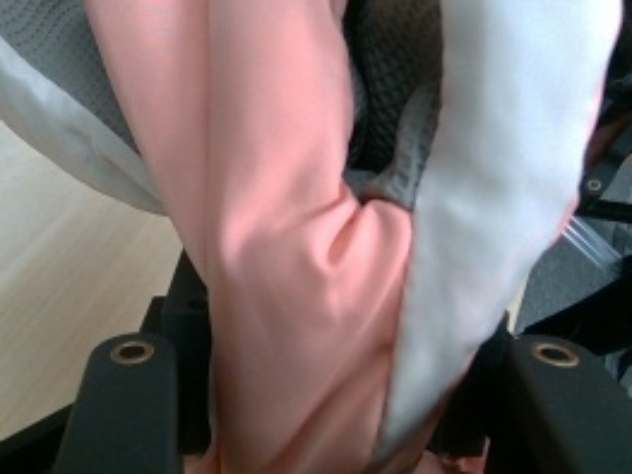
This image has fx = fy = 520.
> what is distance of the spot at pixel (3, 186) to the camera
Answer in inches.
8 inches.
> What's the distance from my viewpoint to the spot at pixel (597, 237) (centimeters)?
150 centimeters.
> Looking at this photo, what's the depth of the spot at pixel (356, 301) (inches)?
3 inches.
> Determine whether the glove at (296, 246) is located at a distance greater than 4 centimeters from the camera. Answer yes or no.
Yes.
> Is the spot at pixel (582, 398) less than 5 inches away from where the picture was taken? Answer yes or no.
Yes.
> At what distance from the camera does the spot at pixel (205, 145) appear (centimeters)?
7 centimeters.
